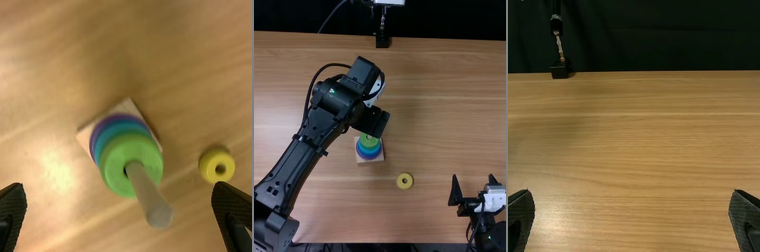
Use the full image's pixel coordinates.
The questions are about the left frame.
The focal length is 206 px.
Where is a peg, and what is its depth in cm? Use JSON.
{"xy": [148, 196], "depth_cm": 11.2}
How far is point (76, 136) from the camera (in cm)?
25.8
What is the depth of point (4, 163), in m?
0.270
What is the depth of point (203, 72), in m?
0.284
